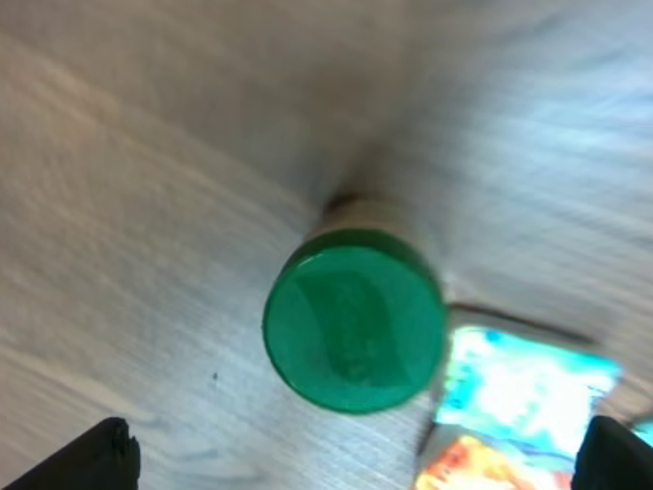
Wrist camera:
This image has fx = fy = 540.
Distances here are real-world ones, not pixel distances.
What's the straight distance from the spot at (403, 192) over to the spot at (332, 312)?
0.090 meters
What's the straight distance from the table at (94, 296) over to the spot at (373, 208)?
0.166 meters
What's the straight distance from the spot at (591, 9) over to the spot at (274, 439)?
0.266 meters
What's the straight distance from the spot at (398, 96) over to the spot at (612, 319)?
0.147 meters
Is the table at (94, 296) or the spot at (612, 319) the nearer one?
the spot at (612, 319)
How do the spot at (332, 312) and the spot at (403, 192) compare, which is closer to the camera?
the spot at (332, 312)
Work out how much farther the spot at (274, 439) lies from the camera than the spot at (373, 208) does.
0.049 meters
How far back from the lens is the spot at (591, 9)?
0.221 meters
